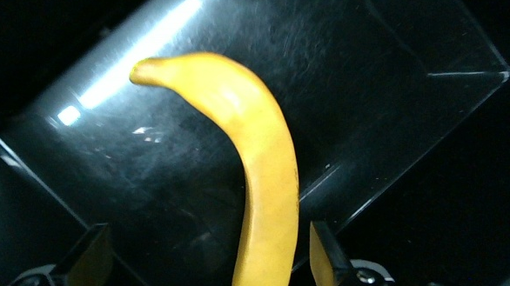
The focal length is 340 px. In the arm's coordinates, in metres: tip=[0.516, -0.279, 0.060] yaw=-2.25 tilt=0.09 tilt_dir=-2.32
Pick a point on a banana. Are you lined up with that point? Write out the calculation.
Banana: at (253, 177)
Going straight down, the gripper lands at: (210, 183)
Error right in the image ~ 0.024 m
Error up in the image ~ 0.014 m
Image right, in the arm's axes = (cos(yaw), sin(yaw)) = (cos(-2.25), sin(-2.25)) = (-0.628, -0.778)
Image up, in the arm's axes = (-sin(yaw), cos(yaw)) = (0.778, -0.628)
Move = error right * image right + error up * image up = 0.024 * (-0.628, -0.778) + 0.014 * (0.778, -0.628) = (-0.004, -0.027) m
Target = tip + move = (0.516, -0.279) + (-0.004, -0.027) = (0.512, -0.306) m
Distance to move = sqrt((-0.004)**2 + (-0.027)**2) = 0.027 m
Lined up (within 0.02 m)? 0.027 >= 0.02, so no
